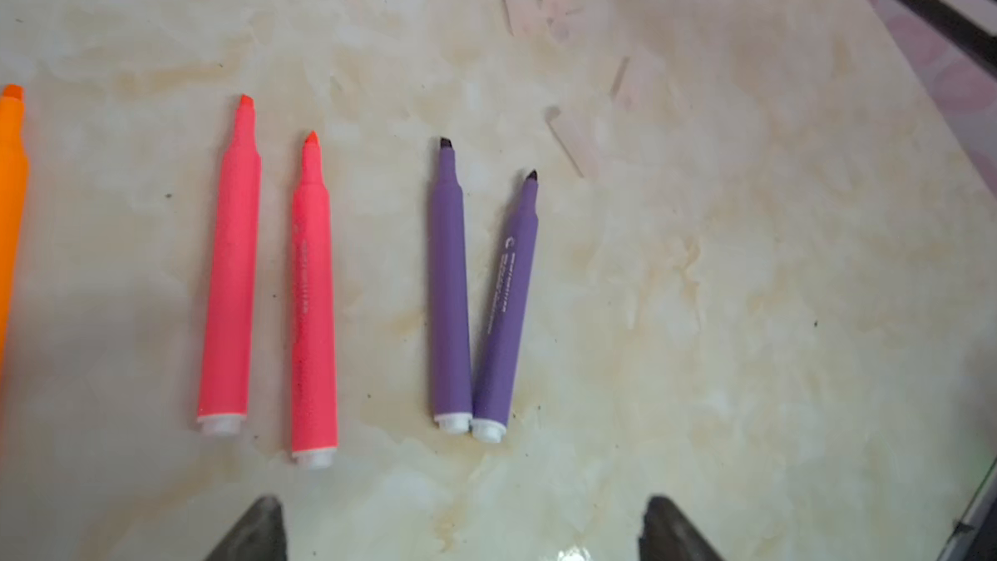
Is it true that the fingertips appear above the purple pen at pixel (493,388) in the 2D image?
no
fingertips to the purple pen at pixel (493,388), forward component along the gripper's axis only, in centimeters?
11.1
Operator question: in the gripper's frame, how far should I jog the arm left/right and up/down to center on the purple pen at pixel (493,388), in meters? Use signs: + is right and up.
(0.016, -0.075)
